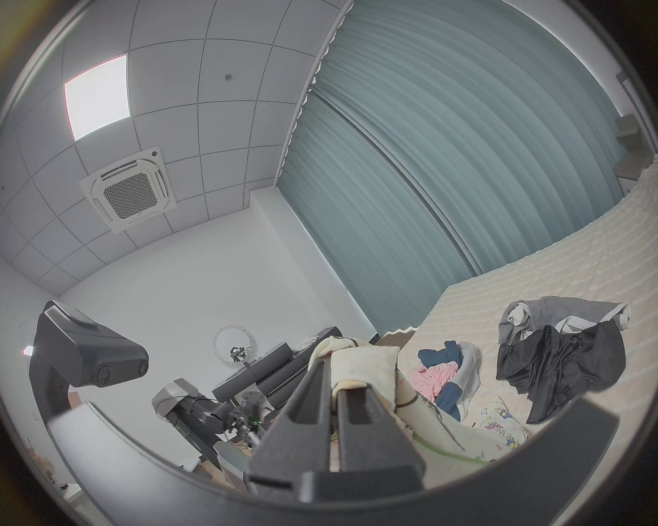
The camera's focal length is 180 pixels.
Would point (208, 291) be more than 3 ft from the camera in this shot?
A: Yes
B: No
A
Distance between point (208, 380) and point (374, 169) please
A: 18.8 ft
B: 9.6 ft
B
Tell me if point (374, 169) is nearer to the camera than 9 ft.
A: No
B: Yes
B
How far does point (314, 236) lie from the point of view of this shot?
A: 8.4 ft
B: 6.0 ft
A
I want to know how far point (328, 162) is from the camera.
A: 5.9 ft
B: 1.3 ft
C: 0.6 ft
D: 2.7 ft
A
